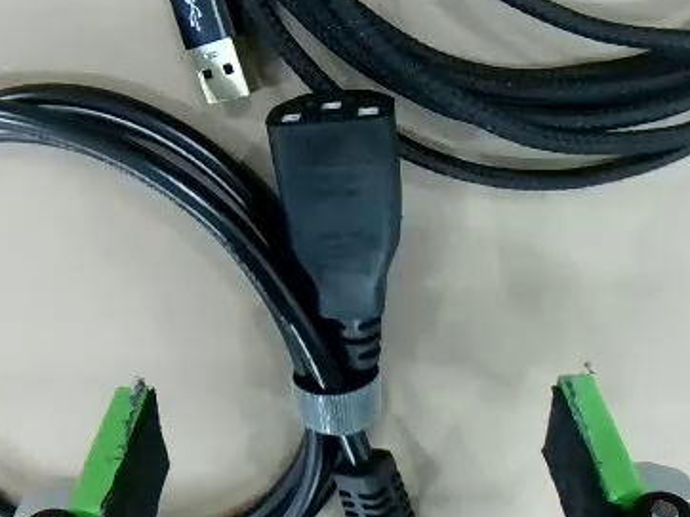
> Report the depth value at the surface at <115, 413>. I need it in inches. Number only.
5.0
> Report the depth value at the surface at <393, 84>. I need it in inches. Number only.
5.1
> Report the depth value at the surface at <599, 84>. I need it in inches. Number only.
5.0
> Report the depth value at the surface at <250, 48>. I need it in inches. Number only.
5.4
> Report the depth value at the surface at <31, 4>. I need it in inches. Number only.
5.3
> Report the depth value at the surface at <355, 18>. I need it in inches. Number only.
4.8
